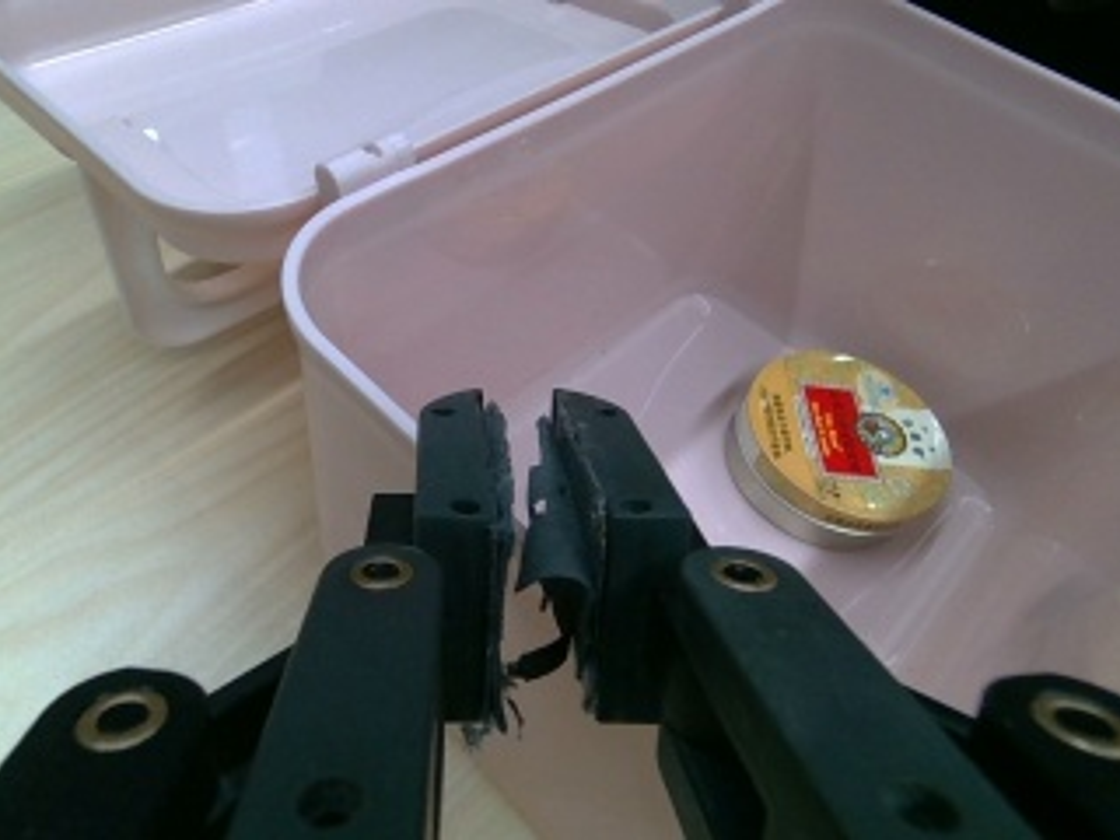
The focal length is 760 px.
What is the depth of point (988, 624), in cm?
24.7
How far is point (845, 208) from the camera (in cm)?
26.1
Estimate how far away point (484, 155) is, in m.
0.171
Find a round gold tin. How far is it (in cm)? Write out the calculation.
Location: (841, 449)
Edges: (742, 403), (939, 502)
Size in pixels = sqrt((939 - 742)**2 + (502 - 403)**2) = 220 px
Physical size ~ 6.8 cm
Distance = focal length * physical size / size in pixels = 760 * 6.8 / 220 = 23.5 cm
